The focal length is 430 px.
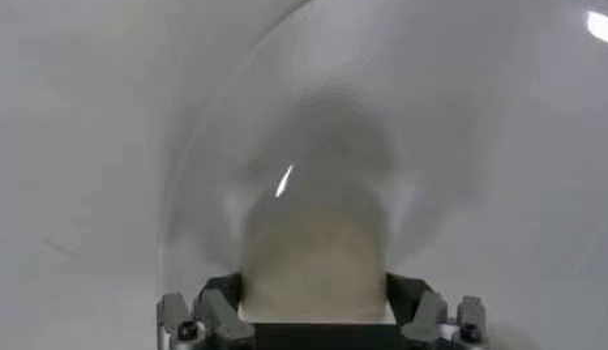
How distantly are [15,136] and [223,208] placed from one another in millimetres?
124

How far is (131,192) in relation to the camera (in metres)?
0.24

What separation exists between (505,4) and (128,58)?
203mm

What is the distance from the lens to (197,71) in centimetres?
23.9

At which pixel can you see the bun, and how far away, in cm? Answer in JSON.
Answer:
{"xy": [311, 263], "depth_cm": 22.7}

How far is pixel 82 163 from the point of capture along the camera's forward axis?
23.8cm

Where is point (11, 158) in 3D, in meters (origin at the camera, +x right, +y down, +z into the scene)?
(-0.163, -0.009, 0.236)

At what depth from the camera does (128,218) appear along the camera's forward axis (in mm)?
241

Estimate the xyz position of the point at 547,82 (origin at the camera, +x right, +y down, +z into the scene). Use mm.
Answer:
(132, -50, 237)

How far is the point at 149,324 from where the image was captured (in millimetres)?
243

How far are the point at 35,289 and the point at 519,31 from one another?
0.30 m

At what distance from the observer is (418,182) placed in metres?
0.24

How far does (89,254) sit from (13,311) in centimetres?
5.5

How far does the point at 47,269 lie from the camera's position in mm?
239

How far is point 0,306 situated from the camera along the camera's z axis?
0.784 feet
